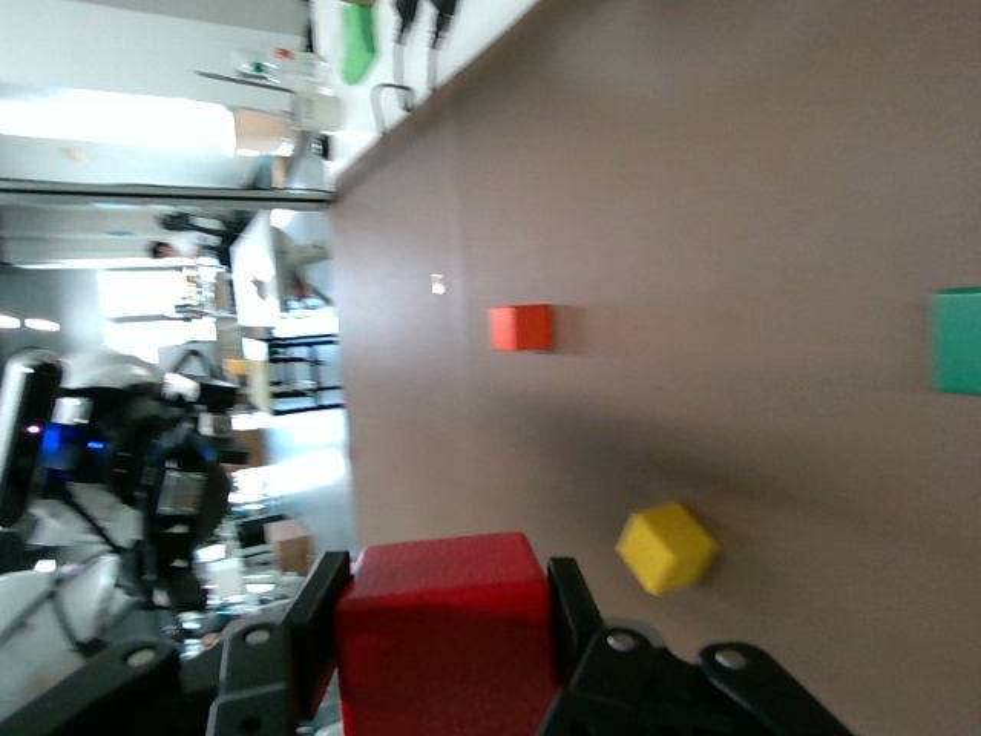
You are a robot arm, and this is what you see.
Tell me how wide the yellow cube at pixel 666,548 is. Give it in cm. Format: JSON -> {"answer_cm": 6.9}
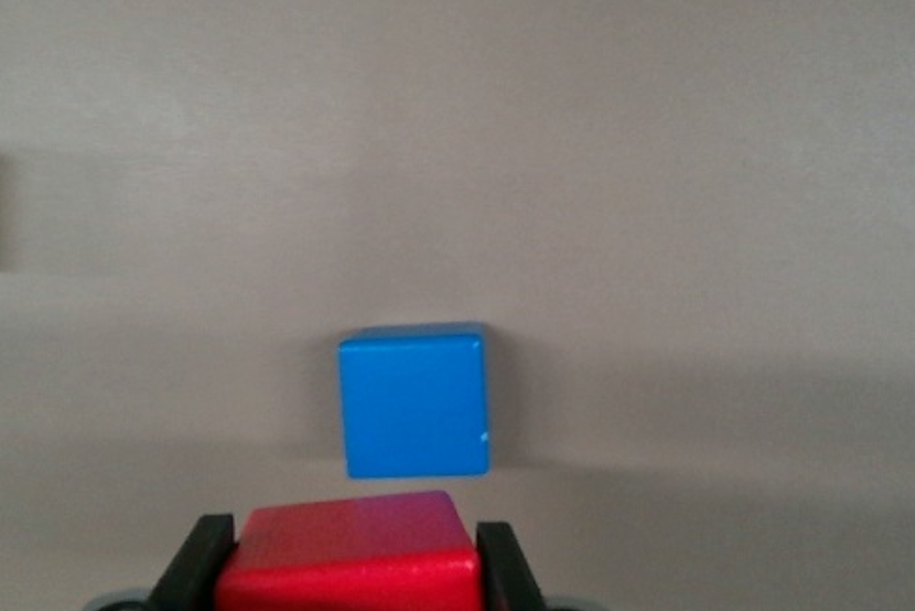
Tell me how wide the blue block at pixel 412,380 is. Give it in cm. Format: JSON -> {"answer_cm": 5.0}
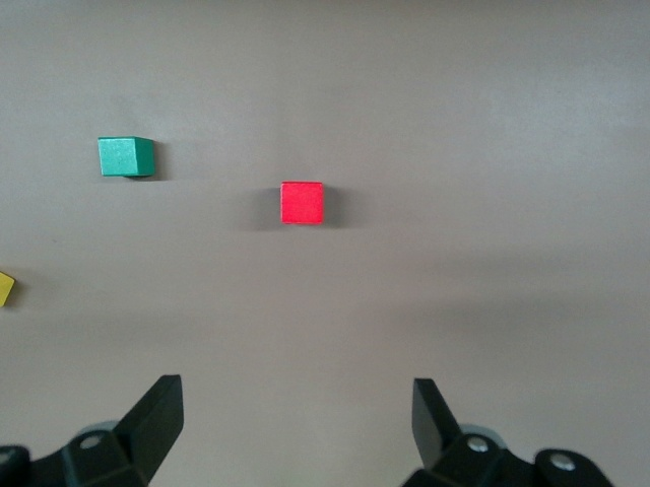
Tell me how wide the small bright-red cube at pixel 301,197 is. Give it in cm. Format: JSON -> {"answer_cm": 5.5}
